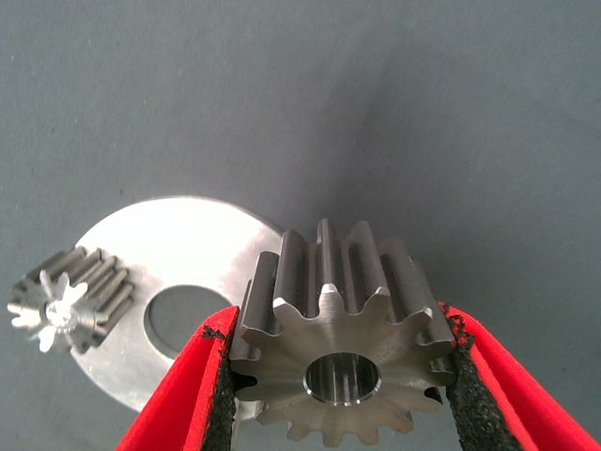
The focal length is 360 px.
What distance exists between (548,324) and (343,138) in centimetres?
15.7

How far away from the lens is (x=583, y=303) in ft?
0.64

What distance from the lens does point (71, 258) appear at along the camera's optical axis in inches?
6.36

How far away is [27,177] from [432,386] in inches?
7.59

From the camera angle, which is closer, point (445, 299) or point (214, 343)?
point (214, 343)

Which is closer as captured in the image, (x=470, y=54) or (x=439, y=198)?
(x=470, y=54)

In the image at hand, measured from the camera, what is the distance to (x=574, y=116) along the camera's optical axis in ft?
0.54

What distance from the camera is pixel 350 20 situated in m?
0.15

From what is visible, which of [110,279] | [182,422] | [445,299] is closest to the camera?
[182,422]

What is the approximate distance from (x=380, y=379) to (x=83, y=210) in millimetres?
163

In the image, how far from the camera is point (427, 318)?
2.82 inches

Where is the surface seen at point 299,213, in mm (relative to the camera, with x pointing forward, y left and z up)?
(178, 4, 3)

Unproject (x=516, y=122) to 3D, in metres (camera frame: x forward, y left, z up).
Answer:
(0.166, -0.097, 0.045)

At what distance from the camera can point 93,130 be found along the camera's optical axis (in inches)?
6.41

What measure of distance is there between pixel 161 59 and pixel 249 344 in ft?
0.44

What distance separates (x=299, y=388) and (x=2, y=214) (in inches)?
7.12

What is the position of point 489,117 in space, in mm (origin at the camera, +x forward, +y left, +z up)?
(165, -85, 47)

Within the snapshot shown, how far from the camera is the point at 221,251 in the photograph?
0.18 metres

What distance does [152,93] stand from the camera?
158 millimetres

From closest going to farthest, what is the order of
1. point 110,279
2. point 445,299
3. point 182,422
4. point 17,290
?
point 182,422
point 17,290
point 110,279
point 445,299

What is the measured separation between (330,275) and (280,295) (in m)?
0.01

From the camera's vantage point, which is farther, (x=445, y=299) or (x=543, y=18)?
(x=445, y=299)

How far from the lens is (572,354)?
0.21m
